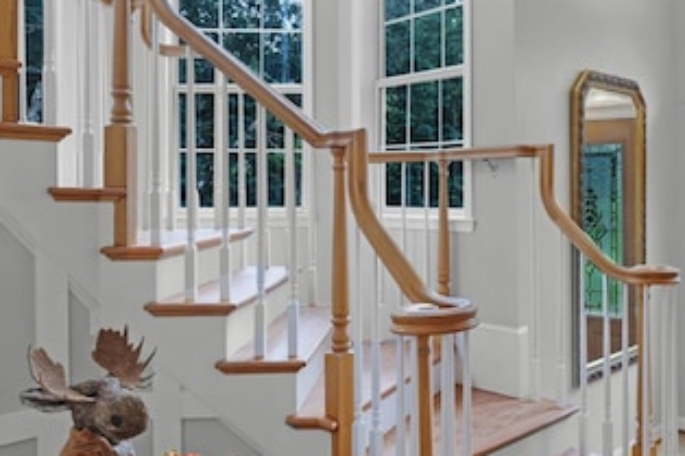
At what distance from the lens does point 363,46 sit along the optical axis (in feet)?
12.9

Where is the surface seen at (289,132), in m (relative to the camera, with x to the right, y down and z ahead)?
(-0.16, -0.31, 2.24)

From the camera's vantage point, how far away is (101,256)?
7.86 feet

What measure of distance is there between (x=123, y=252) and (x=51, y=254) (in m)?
0.21

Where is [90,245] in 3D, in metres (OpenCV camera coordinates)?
(-0.78, 0.05, 2.39)

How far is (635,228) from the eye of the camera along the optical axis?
3709mm

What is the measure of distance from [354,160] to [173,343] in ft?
2.79

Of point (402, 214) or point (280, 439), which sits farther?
point (402, 214)

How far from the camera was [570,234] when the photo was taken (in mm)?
2740

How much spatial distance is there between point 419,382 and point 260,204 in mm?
783

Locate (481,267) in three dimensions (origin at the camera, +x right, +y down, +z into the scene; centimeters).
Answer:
(68, 19, 328)

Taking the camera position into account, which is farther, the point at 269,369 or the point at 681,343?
the point at 681,343

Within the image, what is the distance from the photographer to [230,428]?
2449 millimetres

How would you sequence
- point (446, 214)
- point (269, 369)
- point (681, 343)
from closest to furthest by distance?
1. point (269, 369)
2. point (446, 214)
3. point (681, 343)

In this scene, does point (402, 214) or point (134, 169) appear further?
point (402, 214)

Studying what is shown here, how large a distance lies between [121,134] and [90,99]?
0.16 m

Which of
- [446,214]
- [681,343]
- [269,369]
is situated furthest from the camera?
[681,343]

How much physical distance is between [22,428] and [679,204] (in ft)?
12.0

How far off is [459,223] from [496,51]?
33.7 inches

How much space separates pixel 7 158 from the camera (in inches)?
89.8

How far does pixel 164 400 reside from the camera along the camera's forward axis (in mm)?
2467

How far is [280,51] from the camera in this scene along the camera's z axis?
4.24 meters

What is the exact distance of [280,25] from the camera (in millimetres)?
4237
